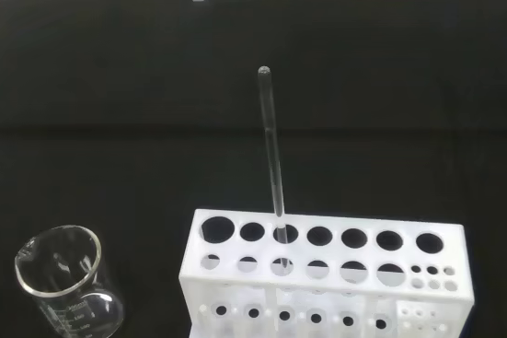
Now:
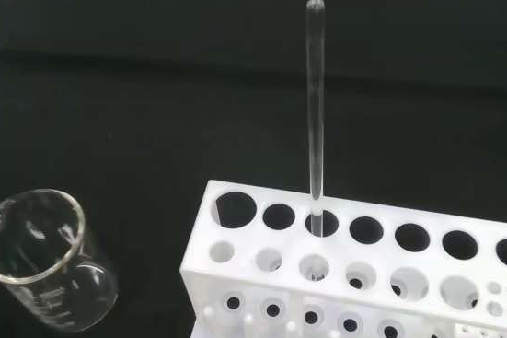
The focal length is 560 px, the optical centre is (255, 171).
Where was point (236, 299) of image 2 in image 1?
[224, 307]
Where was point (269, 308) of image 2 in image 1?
[250, 311]
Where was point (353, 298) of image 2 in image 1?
[312, 285]
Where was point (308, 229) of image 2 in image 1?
[276, 239]
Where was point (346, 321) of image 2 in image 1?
[313, 316]
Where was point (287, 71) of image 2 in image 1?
[252, 125]
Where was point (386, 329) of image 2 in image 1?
[345, 318]
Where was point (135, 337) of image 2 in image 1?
out of view
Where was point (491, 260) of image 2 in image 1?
[413, 249]
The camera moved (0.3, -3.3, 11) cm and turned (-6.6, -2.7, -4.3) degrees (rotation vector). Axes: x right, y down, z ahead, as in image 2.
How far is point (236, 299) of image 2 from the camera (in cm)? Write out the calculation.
In image 1: (224, 307)
Lens distortion: small
Without the rotation = (224, 307) rotated by (6.6, 2.7, 4.3) degrees = (243, 238)
Disparity in y = 238 - 299 = -61 px
Pixels from centre = 238 - 171 = 67 px
Depth = (focal length · move down - pixels from centre · move ahead) / disparity = (560 · (-3.3) - 67 · 11) / (-61) = (-1848 - 737) / (-61) = -2585 / (-61) = 42.4 cm
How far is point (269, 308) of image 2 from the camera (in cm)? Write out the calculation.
In image 1: (250, 311)
Lens distortion: small
Without the rotation = (250, 311) rotated by (6.6, 2.7, 4.3) degrees = (268, 244)
Disparity in y = 244 - 308 = -64 px
Pixels from centre = 244 - 171 = 73 px
Depth = (focal length · move down - pixels from centre · move ahead) / disparity = (560 · (-3.3) - 73 · 11) / (-64) = (-1848 - 803) / (-64) = -2651 / (-64) = 41.4 cm
